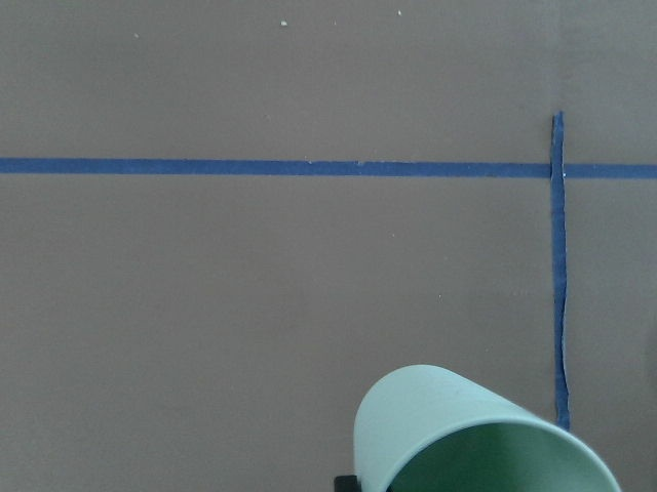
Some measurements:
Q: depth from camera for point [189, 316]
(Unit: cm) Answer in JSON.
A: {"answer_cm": 29.1}
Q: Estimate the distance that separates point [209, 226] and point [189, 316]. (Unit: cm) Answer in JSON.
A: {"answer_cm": 5.7}
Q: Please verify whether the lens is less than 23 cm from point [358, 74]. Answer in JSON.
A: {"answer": false}
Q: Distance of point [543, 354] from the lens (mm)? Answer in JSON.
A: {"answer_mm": 302}
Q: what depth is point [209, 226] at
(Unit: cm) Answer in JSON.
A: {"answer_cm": 29.4}
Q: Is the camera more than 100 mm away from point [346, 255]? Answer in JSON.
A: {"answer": true}
